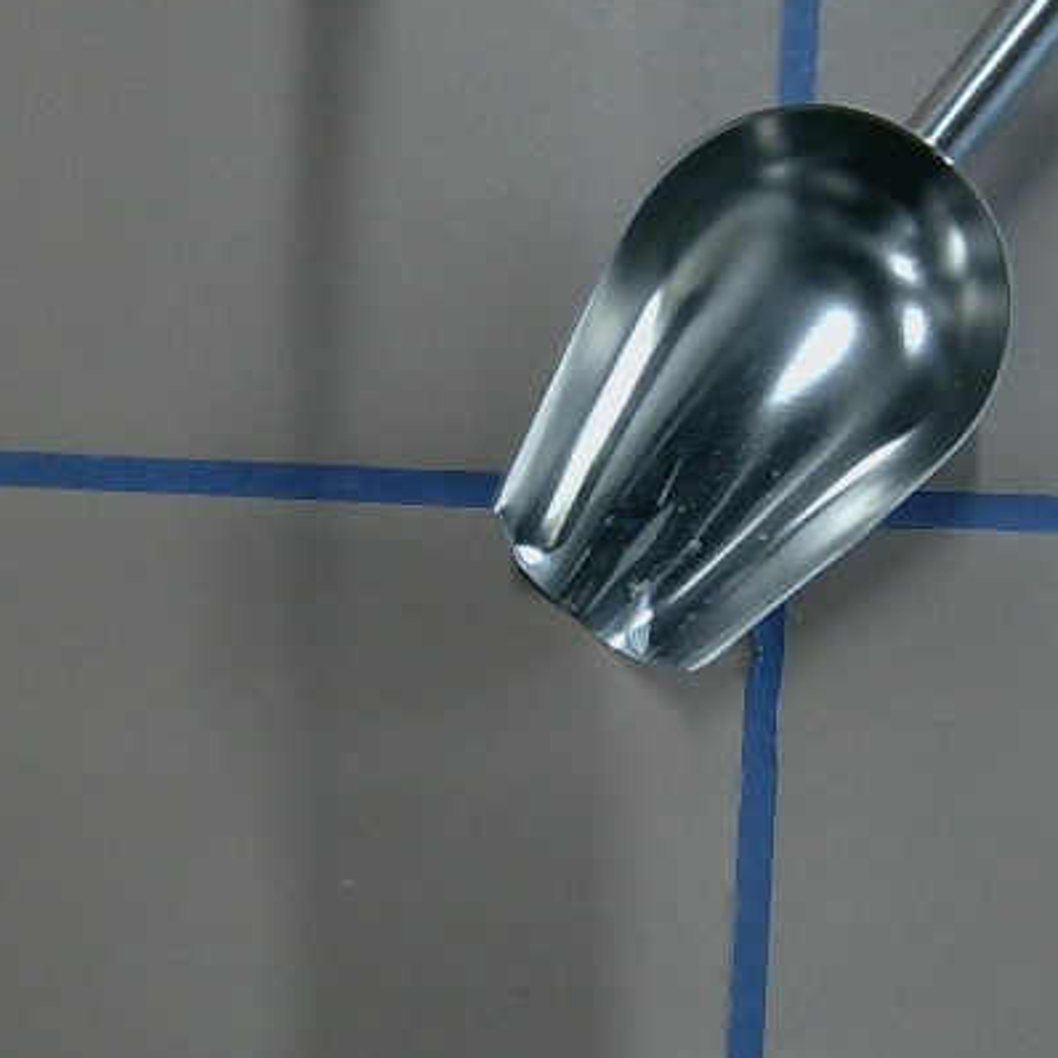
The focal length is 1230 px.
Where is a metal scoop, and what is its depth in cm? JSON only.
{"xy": [753, 469], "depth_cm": 31.5}
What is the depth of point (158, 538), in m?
0.347
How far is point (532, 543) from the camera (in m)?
0.328
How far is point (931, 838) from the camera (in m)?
0.334
